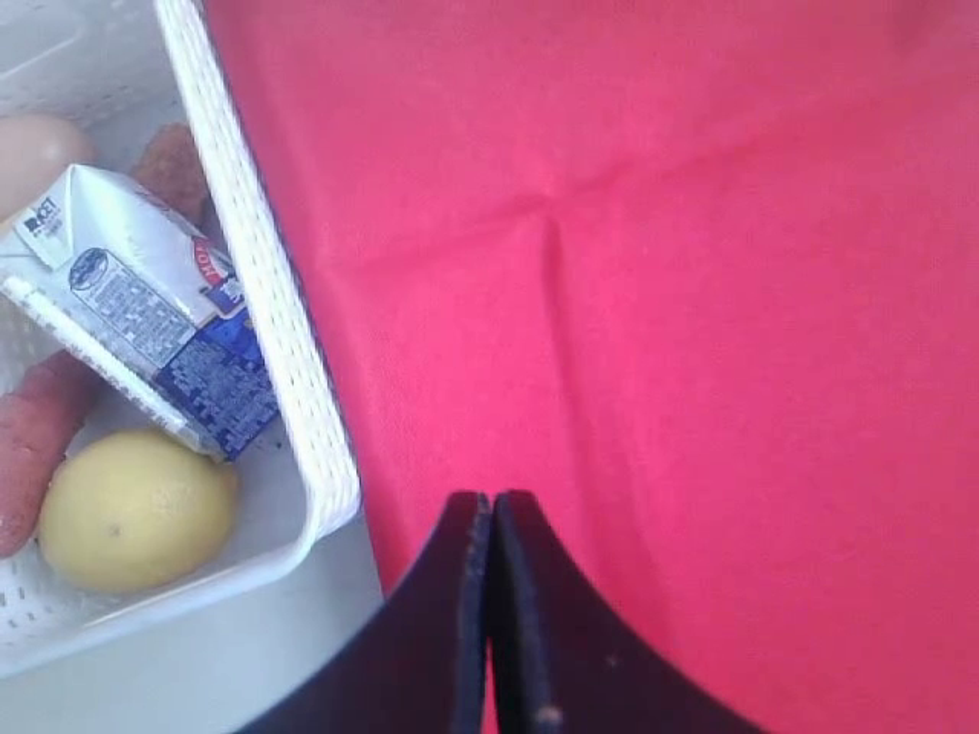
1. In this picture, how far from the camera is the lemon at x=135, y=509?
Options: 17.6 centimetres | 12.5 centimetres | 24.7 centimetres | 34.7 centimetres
24.7 centimetres
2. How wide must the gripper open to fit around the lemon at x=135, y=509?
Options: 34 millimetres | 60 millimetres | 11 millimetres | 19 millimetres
60 millimetres
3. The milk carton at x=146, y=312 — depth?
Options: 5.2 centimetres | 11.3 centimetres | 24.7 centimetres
24.7 centimetres
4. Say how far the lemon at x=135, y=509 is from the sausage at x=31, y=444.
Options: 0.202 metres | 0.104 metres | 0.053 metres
0.053 metres
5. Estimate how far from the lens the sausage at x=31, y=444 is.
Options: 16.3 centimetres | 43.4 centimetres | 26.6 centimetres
26.6 centimetres
